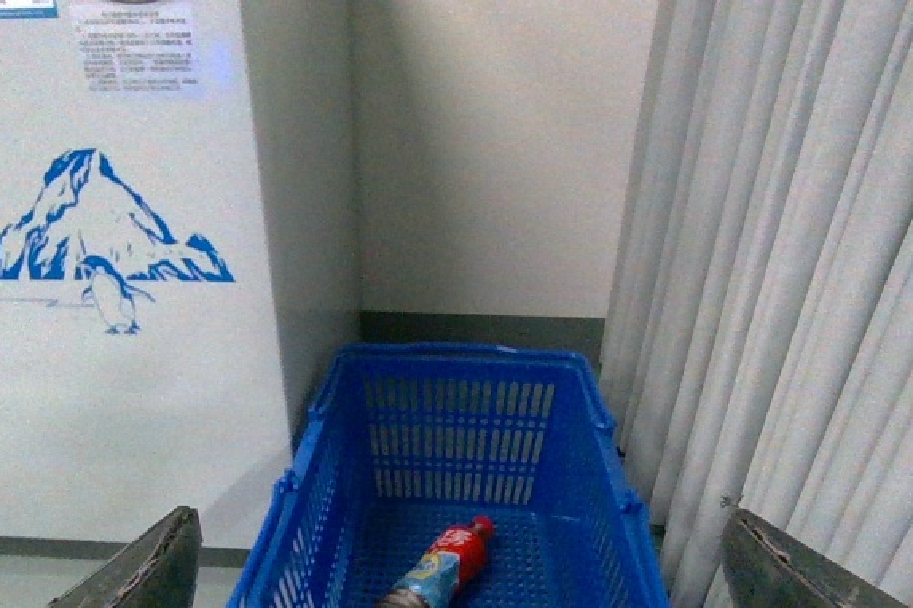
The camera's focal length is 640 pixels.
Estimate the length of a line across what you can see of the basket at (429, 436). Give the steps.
Actual size ≈ 32.3 cm
Opposite edges: (250, 553), (654, 553)
Size in the image = 654 - 250 = 404 px
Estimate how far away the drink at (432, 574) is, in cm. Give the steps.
Actual size ≈ 5.4 cm
Opposite edges: (419, 562), (454, 594)
Size in the image = √((454 - 419)² + (594 - 562)²) = 47 px
Distance from the camera = focal length × actual size / size in the image = 640 × 5.4 / 47 = 73.5 cm
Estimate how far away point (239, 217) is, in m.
0.534
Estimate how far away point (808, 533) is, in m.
0.482
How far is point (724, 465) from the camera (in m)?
0.618
